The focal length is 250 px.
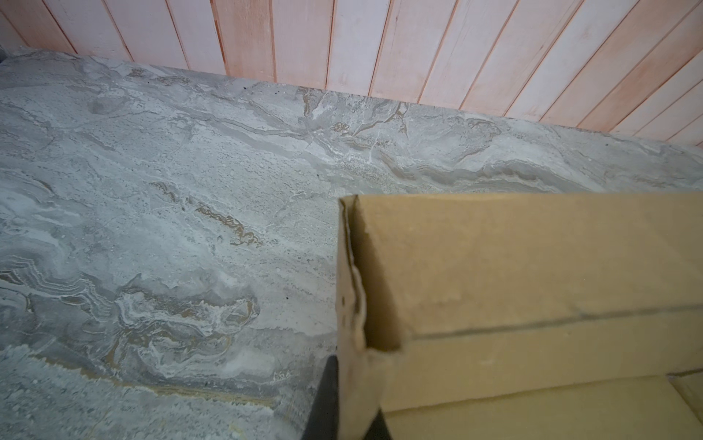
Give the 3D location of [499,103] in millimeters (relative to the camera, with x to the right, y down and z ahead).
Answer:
(242, -179, 383)

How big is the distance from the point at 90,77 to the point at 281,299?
1.143ft

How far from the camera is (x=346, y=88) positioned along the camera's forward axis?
35.9 cm

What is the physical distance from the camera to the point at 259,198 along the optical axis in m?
0.25

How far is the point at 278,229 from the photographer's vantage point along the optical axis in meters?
0.24

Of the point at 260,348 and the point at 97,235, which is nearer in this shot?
the point at 260,348

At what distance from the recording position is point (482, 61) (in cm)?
33.5

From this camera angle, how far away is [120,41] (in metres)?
0.31

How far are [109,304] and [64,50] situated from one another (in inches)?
13.76

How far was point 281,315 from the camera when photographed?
200 millimetres

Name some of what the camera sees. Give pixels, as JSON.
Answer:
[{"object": "box", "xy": [533, 267]}]

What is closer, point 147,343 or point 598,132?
point 147,343

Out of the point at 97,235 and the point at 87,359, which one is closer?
the point at 87,359

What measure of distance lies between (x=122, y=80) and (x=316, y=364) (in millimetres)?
381

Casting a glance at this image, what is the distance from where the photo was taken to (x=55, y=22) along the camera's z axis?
294mm

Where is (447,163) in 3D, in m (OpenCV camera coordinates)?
(0.134, -0.077, 0.318)

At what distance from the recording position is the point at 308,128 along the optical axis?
309 millimetres

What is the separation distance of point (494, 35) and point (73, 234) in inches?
19.21
